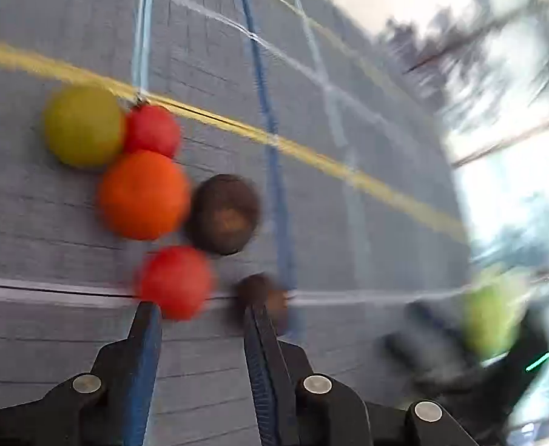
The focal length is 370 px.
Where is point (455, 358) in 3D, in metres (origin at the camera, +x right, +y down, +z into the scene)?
(0.181, 0.129, 0.316)

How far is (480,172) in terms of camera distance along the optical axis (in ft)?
4.21

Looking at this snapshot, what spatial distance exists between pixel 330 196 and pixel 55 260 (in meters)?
0.22

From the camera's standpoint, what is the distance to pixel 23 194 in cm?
12.7

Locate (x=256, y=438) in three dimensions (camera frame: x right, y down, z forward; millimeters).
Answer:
(-5, 116, 179)

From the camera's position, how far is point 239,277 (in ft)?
0.66

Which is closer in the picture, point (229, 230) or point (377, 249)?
point (229, 230)

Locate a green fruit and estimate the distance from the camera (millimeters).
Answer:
[84, 124], 128 millimeters

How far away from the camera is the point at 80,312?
0.13 metres

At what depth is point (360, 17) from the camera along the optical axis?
2.803 ft

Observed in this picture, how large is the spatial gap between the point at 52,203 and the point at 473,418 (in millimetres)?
316

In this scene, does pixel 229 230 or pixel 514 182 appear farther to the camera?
pixel 514 182

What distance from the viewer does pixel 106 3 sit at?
0.616ft

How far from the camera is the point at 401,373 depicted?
0.32m

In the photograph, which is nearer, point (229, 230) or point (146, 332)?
point (146, 332)

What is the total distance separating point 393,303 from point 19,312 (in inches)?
11.93

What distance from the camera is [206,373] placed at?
6.67 inches

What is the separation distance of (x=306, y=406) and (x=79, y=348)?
3.93 inches
